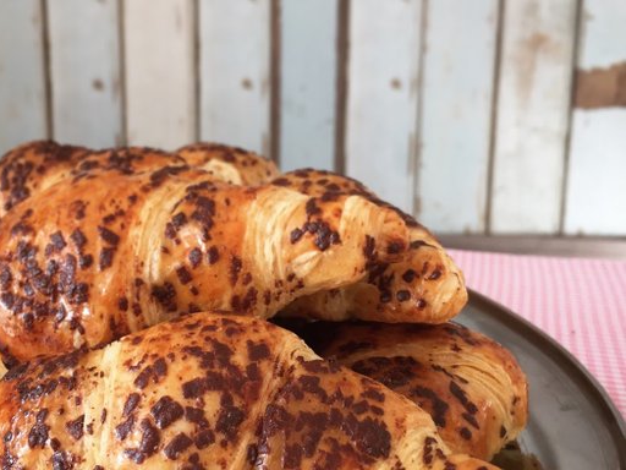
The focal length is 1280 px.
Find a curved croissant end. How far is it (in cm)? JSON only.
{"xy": [438, 377], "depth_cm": 38.4}
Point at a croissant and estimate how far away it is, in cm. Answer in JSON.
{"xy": [144, 260], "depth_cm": 38.3}
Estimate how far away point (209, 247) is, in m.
0.382
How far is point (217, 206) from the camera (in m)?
0.389
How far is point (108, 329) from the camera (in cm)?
37.8
